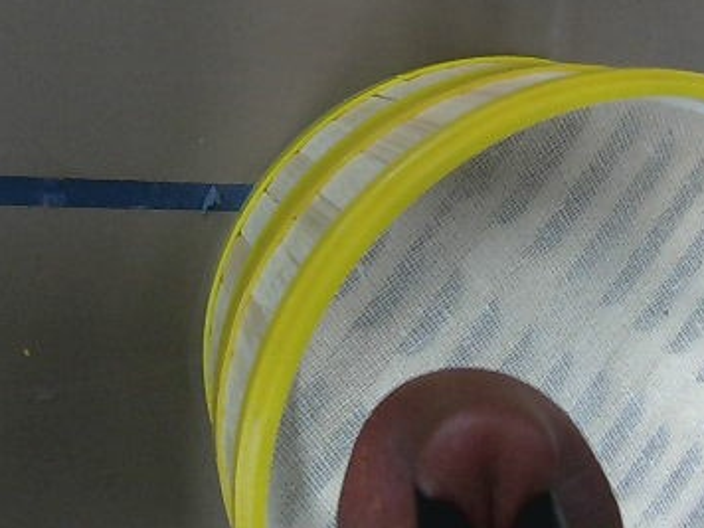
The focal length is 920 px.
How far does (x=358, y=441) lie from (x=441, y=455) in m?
0.020

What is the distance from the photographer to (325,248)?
9.03 inches

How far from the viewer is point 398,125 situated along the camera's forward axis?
0.273 m

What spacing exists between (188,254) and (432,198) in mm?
107

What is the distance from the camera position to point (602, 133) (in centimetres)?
27.7

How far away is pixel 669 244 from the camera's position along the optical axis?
11.50 inches

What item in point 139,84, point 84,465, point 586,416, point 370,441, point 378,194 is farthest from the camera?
point 84,465

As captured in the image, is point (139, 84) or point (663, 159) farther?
point (139, 84)

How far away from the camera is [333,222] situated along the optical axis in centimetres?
23.4

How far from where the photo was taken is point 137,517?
359 millimetres

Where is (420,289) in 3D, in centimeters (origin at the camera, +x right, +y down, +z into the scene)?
(2.1, 0.8, 28.3)

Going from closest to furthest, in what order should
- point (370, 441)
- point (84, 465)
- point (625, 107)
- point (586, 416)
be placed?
point (370, 441) → point (625, 107) → point (586, 416) → point (84, 465)

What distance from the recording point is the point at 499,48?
35.4cm

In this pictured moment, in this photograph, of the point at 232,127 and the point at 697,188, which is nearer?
the point at 697,188

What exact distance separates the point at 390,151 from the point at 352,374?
7.2 centimetres

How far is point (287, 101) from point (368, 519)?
0.212 m

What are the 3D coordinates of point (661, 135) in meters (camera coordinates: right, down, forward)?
(0.097, -0.040, 0.281)

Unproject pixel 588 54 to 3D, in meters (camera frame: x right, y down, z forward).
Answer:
(0.096, -0.085, 0.363)

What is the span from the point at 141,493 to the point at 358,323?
130 millimetres

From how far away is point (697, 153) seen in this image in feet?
0.935

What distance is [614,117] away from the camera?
0.276 metres

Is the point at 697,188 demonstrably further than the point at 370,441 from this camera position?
Yes
